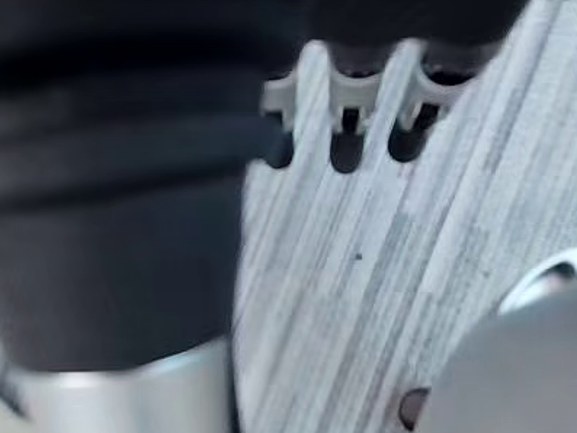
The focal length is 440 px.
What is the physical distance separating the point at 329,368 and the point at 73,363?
0.536m

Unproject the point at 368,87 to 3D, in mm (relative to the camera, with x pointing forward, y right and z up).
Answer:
(127, 22, 36)

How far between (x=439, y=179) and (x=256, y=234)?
0.267 m

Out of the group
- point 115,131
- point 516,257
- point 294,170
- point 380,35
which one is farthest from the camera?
point 294,170

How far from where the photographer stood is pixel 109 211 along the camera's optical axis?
1.82 inches

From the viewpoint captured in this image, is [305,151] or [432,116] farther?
[305,151]

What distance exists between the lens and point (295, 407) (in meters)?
0.551

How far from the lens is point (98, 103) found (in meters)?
0.045

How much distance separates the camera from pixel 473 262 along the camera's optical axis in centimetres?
51.9

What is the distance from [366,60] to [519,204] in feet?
1.648

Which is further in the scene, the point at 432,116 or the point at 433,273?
the point at 433,273

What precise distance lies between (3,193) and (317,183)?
0.601 meters

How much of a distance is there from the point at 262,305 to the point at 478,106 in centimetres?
38.8

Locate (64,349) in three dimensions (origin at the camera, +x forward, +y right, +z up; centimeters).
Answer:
(4.9, -2.6, -1.6)

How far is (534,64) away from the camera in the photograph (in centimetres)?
56.5

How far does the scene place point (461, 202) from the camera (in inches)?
21.54

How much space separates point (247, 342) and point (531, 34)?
1.789ft

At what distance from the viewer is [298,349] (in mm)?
573

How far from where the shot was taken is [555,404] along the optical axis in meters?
0.093

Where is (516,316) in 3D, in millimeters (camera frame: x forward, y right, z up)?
(124, 66, -29)

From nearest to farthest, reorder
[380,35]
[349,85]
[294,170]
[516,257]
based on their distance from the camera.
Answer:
[380,35], [349,85], [516,257], [294,170]

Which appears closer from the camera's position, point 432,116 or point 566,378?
point 566,378

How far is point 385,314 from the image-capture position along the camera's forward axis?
1.775 ft
